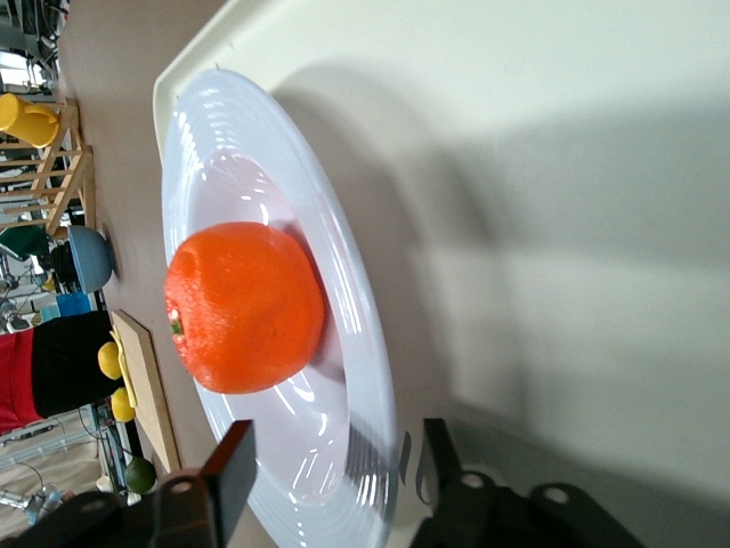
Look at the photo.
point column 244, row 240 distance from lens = 18.0 cm
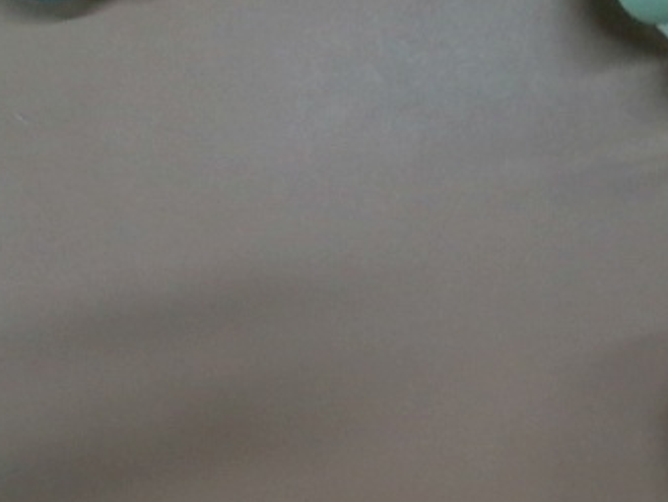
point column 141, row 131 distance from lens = 57.8 cm
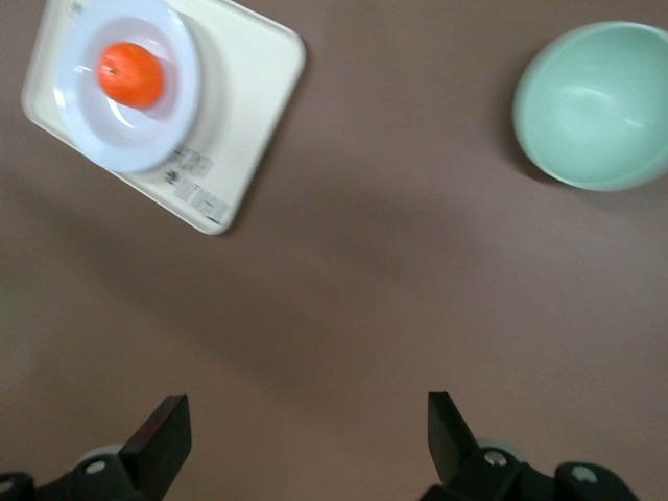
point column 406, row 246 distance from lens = 45.1 cm
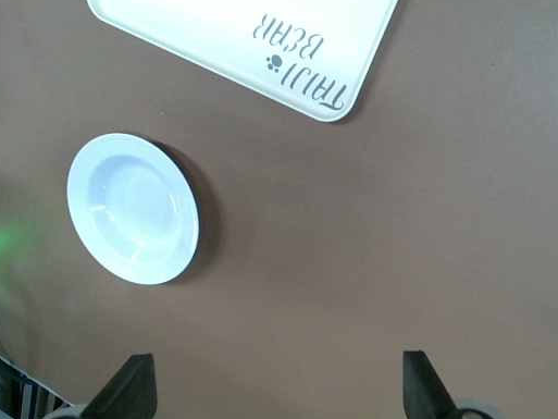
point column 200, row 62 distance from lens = 52.8 cm
